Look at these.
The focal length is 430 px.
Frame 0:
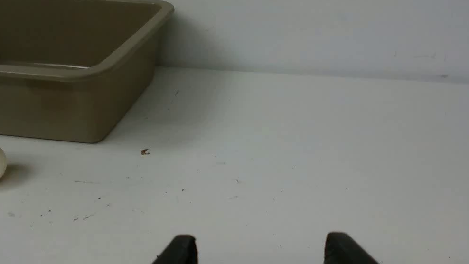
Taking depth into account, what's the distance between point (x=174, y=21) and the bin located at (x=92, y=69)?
I get 23.4 centimetres.

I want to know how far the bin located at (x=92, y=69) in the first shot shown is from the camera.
That's 38.1 centimetres.

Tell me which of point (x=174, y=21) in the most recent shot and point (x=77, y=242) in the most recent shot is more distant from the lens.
It would be point (x=174, y=21) in the most recent shot.

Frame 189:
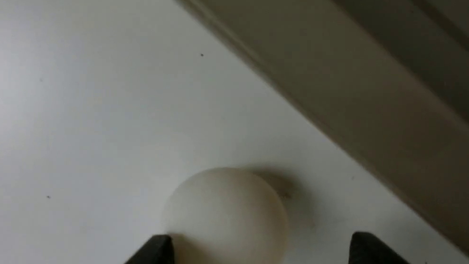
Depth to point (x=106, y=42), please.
Around 15.4 centimetres.

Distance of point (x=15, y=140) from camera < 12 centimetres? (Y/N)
N

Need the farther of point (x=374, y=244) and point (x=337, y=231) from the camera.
Point (x=337, y=231) is farther.

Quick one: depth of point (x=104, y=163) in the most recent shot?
Roughly 15.7 centimetres from the viewpoint.

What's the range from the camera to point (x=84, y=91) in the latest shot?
Maybe 15.4 centimetres.

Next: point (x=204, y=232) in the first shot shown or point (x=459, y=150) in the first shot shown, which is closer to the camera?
point (x=204, y=232) in the first shot shown

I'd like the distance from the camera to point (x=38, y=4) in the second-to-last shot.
Somewhere near 56.6 centimetres.

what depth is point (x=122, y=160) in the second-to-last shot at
The depth is 41.2 centimetres.

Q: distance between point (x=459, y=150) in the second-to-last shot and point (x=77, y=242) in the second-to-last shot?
37.1 centimetres or so.

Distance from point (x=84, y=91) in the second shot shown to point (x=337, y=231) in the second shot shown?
Around 10.7 centimetres.

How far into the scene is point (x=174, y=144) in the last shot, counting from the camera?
16.0 centimetres.

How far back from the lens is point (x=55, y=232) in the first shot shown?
About 32.9 centimetres from the camera.

